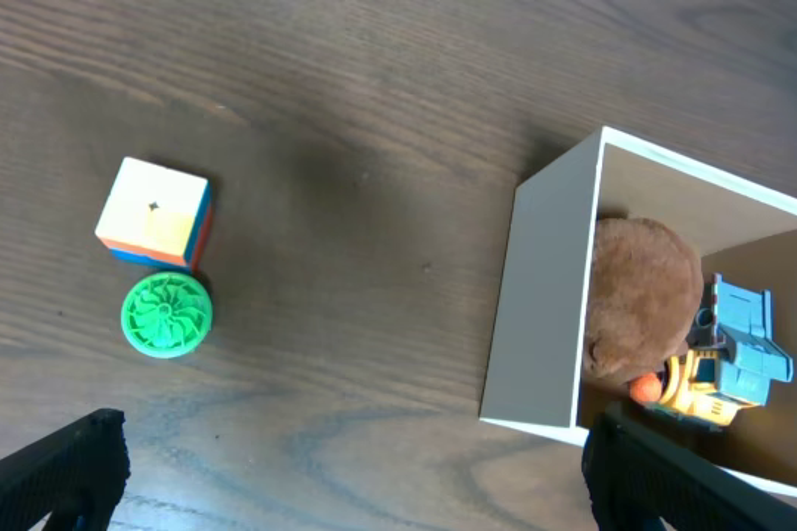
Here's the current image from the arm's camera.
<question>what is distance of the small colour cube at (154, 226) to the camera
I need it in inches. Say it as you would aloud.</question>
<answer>Eleven inches</answer>
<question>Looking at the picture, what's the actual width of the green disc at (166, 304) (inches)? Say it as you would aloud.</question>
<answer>Two inches</answer>
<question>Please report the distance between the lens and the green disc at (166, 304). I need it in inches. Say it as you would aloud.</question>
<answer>Eleven inches</answer>
